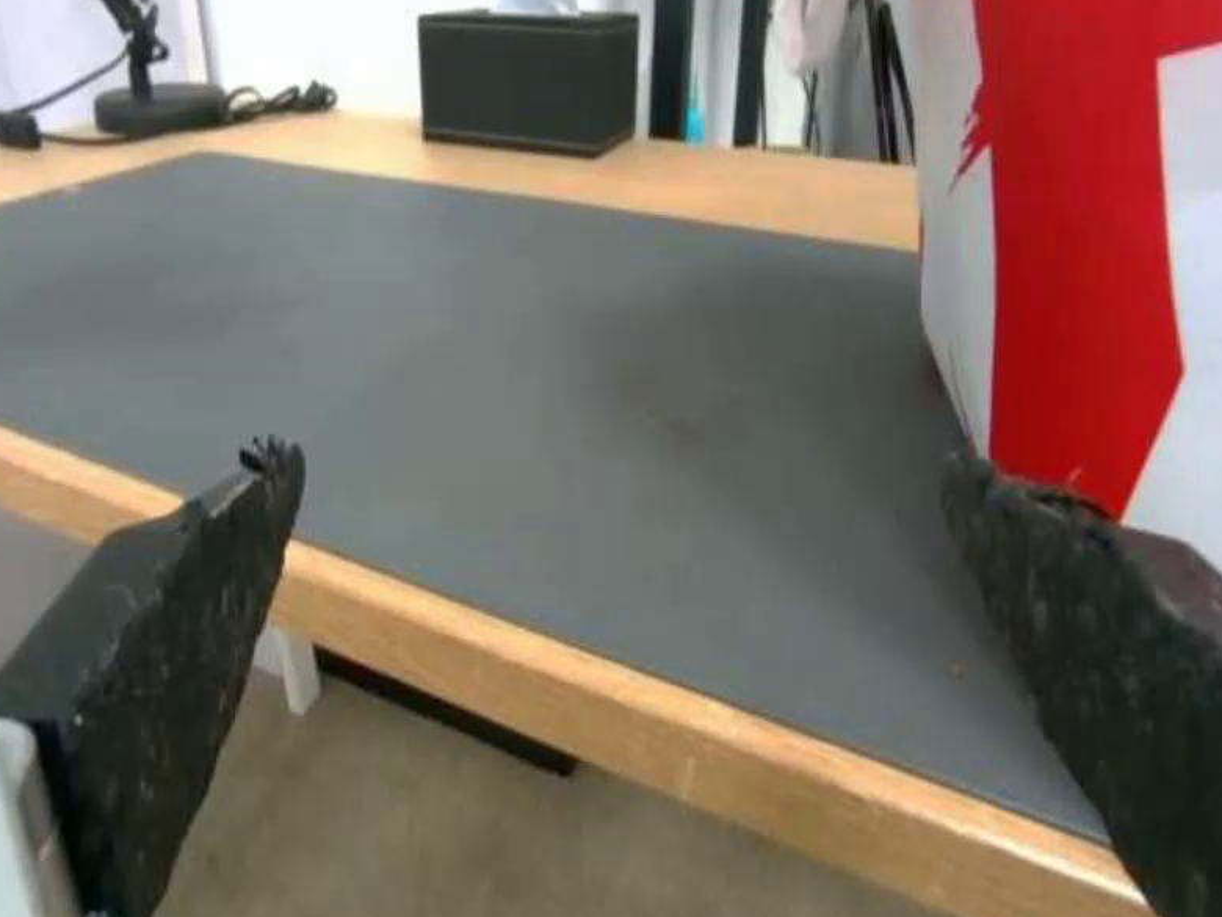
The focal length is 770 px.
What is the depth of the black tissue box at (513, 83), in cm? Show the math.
Actual size ≈ 22.7 cm
Opposite edges: (419, 82), (636, 85)
Size in pixels = √((636 - 419)² + (85 - 82)²) = 217 px
Depth = focal length · actual size / size in pixels = 770 · 22.7 / 217 = 80.5 cm
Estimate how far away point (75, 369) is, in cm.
39.1
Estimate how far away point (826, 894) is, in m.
1.063
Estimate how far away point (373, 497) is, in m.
0.307
